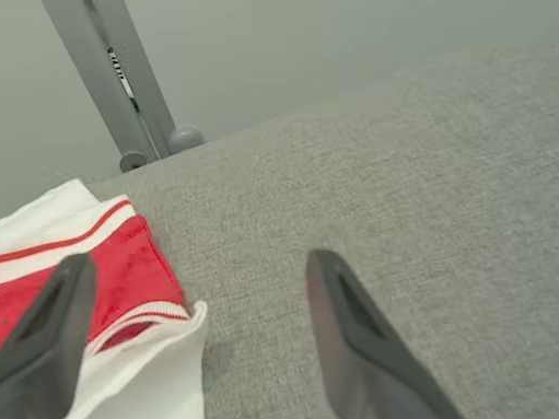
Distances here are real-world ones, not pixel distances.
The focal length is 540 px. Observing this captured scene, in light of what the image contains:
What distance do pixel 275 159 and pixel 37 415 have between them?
0.23 m

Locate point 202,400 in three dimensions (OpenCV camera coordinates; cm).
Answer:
(-2.5, 6.2, 17.2)

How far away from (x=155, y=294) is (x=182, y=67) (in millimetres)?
433

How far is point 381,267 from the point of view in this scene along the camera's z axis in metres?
0.20

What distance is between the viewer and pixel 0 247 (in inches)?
10.07

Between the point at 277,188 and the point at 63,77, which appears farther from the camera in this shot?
the point at 63,77

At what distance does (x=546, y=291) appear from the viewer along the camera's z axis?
182mm

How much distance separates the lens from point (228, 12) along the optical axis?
565 mm

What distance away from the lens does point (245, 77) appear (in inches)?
24.07

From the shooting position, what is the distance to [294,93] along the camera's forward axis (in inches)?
24.97

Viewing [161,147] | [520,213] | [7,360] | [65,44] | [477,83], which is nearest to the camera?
[7,360]

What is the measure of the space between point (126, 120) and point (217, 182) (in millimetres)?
365

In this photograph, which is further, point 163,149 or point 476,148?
point 163,149

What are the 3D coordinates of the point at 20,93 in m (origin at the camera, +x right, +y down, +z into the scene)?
(-0.282, -0.129, 0.555)

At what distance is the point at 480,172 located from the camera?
0.774 ft

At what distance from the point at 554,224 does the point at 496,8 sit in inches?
19.21

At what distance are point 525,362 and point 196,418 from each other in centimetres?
9.7

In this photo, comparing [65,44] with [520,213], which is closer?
[520,213]

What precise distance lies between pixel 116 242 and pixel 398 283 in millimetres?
121

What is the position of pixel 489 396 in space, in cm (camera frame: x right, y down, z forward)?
(5.6, 5.1, 15.8)

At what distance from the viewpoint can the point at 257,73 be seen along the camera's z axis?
613 mm

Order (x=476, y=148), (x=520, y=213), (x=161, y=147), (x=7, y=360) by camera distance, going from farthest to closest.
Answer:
(x=161, y=147) → (x=476, y=148) → (x=520, y=213) → (x=7, y=360)

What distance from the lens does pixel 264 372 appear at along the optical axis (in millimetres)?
176
